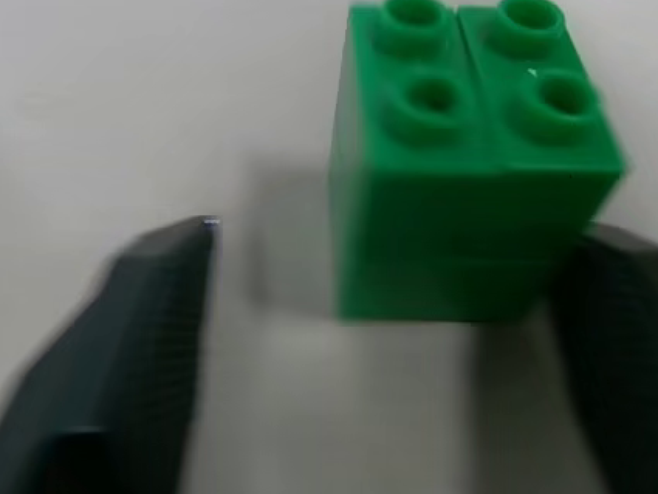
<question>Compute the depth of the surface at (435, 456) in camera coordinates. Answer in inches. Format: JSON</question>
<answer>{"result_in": 3.4}</answer>
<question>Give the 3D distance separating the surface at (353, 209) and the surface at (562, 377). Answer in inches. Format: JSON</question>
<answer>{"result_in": 1.7}</answer>
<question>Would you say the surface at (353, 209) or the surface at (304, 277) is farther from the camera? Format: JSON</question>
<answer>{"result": "surface at (304, 277)"}</answer>
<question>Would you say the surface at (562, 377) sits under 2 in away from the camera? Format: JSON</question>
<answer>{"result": false}</answer>
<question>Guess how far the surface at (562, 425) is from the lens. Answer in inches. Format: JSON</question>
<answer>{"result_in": 3.5}</answer>
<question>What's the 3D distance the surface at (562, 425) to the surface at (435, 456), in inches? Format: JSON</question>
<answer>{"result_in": 0.8}</answer>
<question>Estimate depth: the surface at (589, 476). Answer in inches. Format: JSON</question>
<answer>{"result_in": 3.4}</answer>
